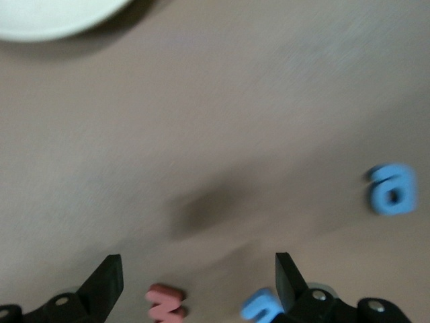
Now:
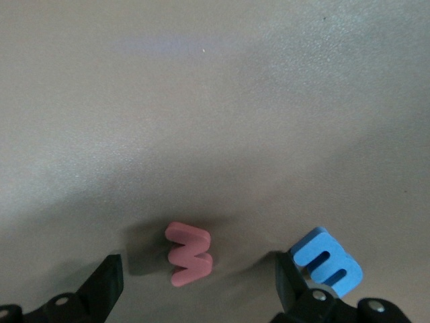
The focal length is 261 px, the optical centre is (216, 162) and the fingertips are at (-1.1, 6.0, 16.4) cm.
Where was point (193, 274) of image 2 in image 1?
out of view
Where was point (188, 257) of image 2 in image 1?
[164, 312]
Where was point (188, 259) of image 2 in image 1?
[164, 313]
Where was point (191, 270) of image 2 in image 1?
[166, 322]
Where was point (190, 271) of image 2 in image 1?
[165, 322]
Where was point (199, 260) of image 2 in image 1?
[172, 314]
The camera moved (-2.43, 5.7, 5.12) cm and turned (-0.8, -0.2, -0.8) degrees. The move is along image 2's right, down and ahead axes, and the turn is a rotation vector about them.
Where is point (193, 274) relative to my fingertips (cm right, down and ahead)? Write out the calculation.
Match in image 1: out of view, so can't triangulate
Estimated depth ≈ 14.6 cm
Right of the camera = (x - centre x) · depth / focal length = (193 - 216) · 14.6 / 261 = -1.3 cm
Down from the camera = (y - centre y) · depth / focal length = (274 - 162) · 14.6 / 261 = 6.3 cm
Offset = (right, down, depth) - fingertips = (-1.3, 6.3, 14.6) - (-1.1, 6.0, 16.4) = (-0.2, 0.3, -1.8) cm
If I closed now, would that point be between the fingertips? yes
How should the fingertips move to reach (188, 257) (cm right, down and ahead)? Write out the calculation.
Match in image 1: (164, 312)
Lens distortion: small
With the camera's turn undone = (164, 312) rotated by (0.8, 0.2, 0.8) degrees = (163, 306)
Parallax in y = 306 - 257 = 49 px
Pixels from centre = 306 - 162 = 144 px
Depth = (focal length · move down - pixels from centre · move ahead) / parallax = (261 · 5.7 - 144 · 5.12) / 49 = (1487.7 - 737.28) / 49 = 750.42 / 49 = 15.3 cm
Right of the camera = (x - centre x) · depth / focal length = (188 - 216) · 15.3 / 261 = -1.6 cm
Down from the camera = (y - centre y) · depth / focal length = (257 - 162) · 15.3 / 261 = 5.6 cm
Offset = (right, down, depth) - fingertips = (-1.6, 5.6, 15.3) - (-1.1, 6.0, 16.4) = (-0.5, -0.4, -1.1) cm
If I closed now, would that point be between the fingertips? yes
